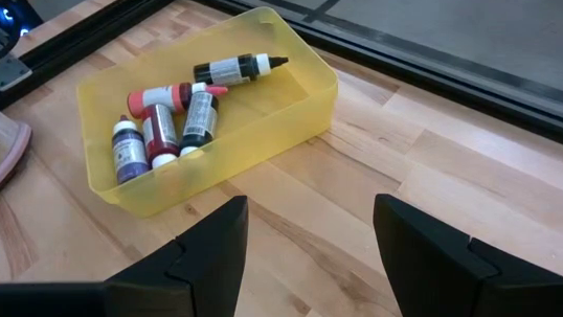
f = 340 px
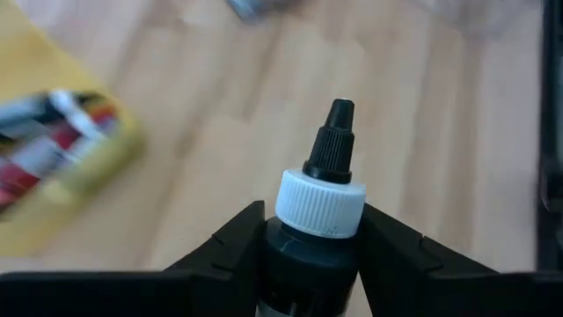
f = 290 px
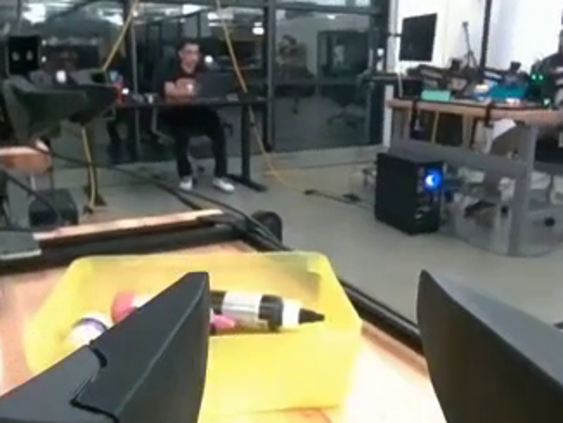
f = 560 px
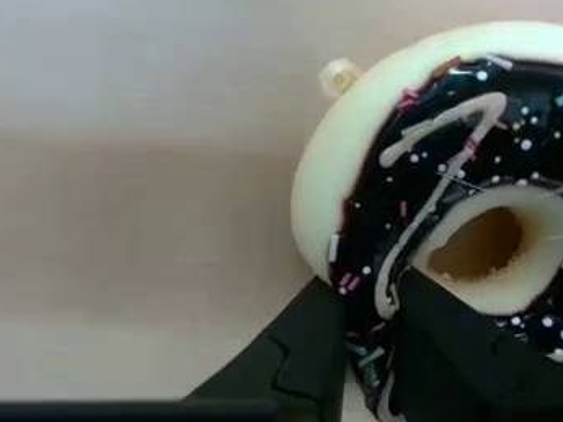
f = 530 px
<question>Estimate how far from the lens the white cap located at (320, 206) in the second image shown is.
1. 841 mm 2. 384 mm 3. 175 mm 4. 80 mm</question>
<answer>4</answer>
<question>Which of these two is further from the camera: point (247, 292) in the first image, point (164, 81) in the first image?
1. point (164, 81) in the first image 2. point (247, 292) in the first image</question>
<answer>1</answer>
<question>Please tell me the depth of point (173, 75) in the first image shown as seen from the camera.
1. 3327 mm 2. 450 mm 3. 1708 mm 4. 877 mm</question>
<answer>2</answer>
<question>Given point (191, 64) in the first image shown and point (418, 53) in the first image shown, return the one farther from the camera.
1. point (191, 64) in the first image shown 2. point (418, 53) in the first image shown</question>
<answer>2</answer>
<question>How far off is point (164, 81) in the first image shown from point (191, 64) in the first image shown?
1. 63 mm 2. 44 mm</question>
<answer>2</answer>
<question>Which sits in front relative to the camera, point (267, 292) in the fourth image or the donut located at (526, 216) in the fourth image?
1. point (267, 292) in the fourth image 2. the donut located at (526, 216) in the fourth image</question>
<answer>2</answer>
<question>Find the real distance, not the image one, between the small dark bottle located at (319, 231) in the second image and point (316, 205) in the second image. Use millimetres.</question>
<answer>7 mm</answer>
